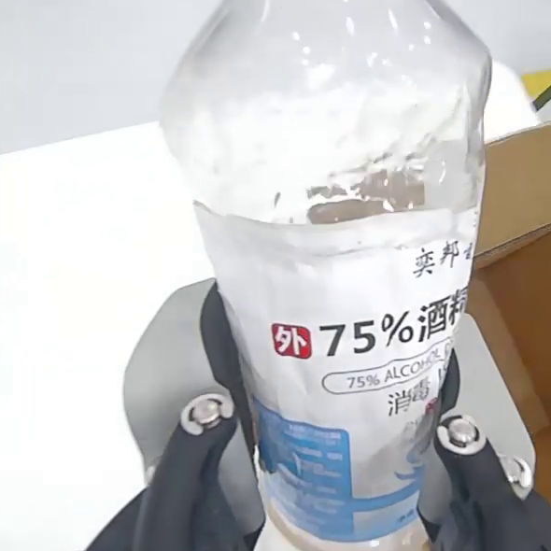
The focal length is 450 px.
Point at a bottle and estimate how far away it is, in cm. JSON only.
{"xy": [321, 116], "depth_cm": 6.6}
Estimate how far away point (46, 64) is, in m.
1.04
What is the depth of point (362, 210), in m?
0.07
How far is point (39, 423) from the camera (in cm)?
41.2
